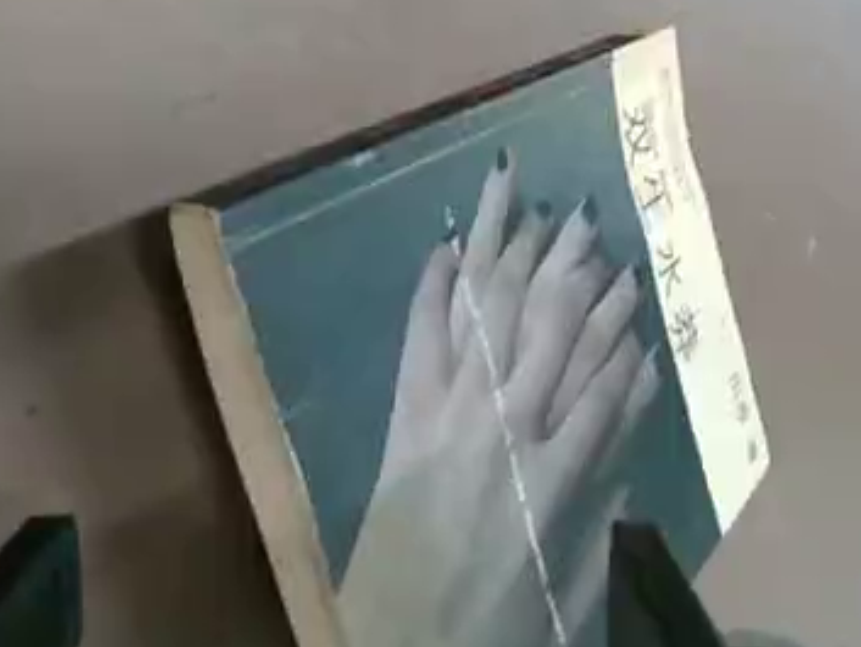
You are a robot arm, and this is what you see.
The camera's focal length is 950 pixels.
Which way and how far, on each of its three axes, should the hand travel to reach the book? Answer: right: 0.021 meters, up: 0.024 meters, forward: 0.063 meters
